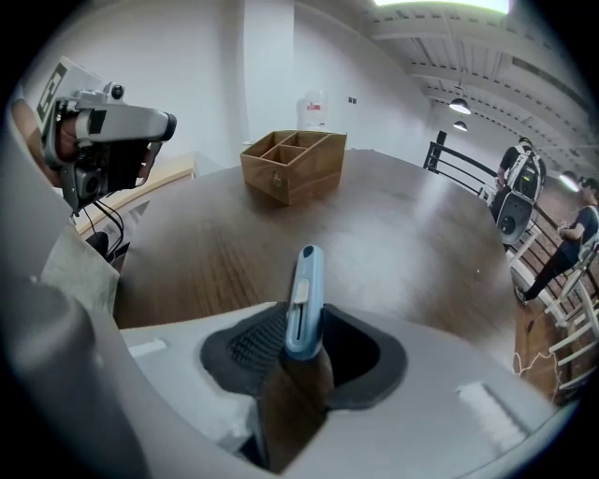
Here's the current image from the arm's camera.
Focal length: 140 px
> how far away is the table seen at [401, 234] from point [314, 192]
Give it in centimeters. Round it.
15
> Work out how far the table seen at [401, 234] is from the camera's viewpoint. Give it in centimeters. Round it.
17
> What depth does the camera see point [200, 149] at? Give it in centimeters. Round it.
106
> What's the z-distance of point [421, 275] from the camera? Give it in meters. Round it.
0.12
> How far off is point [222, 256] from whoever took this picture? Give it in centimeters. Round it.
14
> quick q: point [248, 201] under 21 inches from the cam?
yes
